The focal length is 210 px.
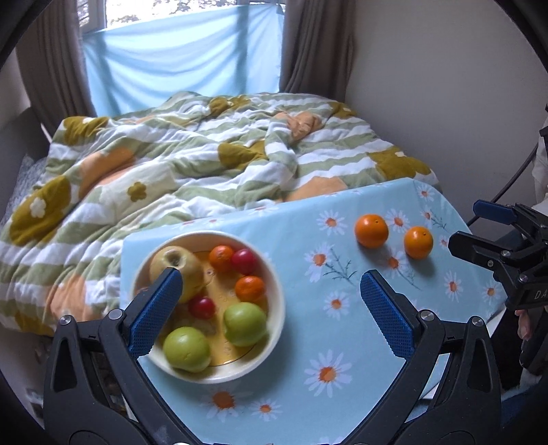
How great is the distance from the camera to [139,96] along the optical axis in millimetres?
1039

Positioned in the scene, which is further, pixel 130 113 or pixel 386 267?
pixel 130 113

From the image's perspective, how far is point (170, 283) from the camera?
94 mm

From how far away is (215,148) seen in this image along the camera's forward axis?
673 mm

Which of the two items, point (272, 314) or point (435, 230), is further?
point (435, 230)

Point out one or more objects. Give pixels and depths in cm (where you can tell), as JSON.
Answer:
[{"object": "yellow apple", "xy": [178, 263]}, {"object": "bowl", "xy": [274, 308], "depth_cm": 23.5}]

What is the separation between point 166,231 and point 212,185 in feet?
1.09

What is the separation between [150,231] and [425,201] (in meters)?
0.59

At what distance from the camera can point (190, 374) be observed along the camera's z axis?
16.4 centimetres

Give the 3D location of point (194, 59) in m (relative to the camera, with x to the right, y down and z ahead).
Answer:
(-0.491, -0.945, 1.020)

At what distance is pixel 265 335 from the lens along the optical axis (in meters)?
0.21

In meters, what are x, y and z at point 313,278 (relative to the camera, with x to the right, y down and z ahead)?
(0.059, 0.099, 0.286)

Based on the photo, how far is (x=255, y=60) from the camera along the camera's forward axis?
1164 mm

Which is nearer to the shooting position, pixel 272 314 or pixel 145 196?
pixel 272 314

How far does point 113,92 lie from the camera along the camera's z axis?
0.93 m

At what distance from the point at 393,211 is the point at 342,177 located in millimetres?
295

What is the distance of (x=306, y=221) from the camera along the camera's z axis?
0.35m

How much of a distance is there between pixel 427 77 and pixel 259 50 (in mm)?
1040
